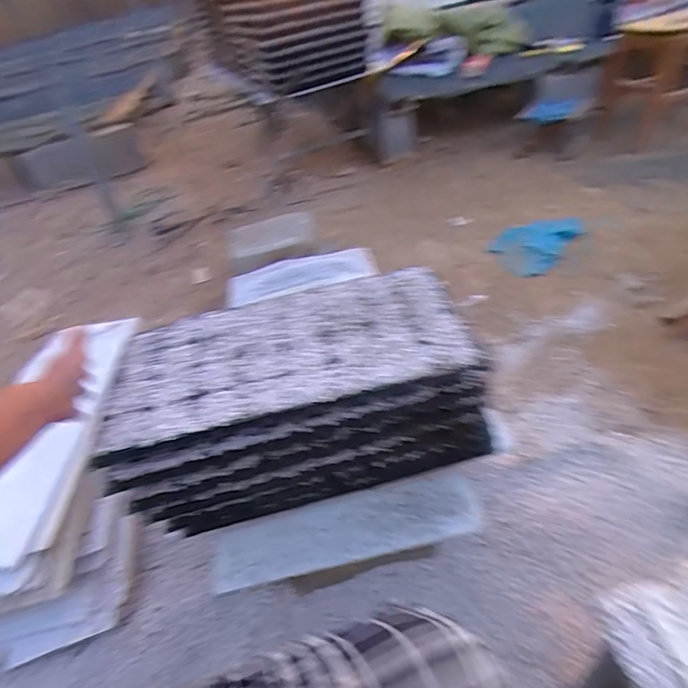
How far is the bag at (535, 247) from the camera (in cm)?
143.3
